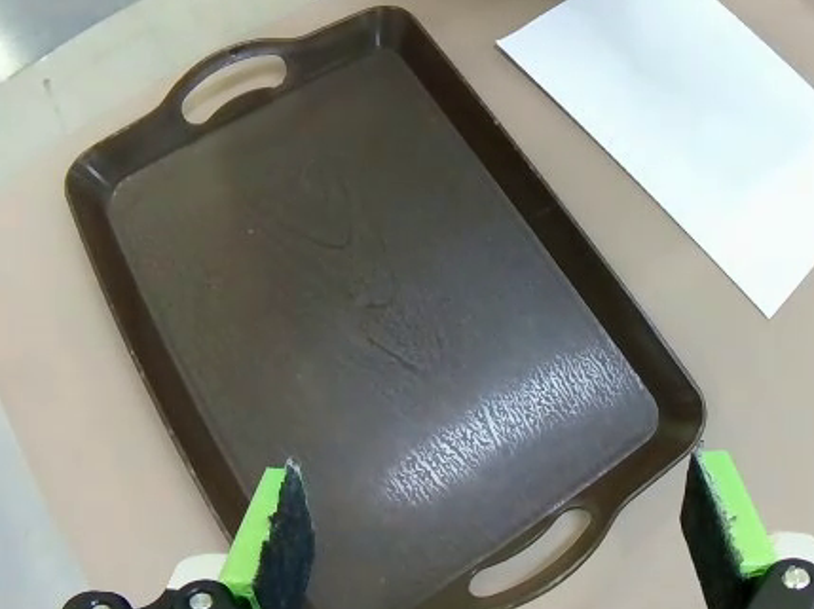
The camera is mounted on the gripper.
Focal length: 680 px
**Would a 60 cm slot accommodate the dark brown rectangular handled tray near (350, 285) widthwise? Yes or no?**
Yes

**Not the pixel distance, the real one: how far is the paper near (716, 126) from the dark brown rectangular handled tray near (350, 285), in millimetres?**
Just about 318 mm.

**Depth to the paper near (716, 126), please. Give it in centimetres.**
About 52.8 cm from the camera.

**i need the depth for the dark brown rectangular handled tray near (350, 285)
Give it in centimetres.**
It's about 44.0 cm away.

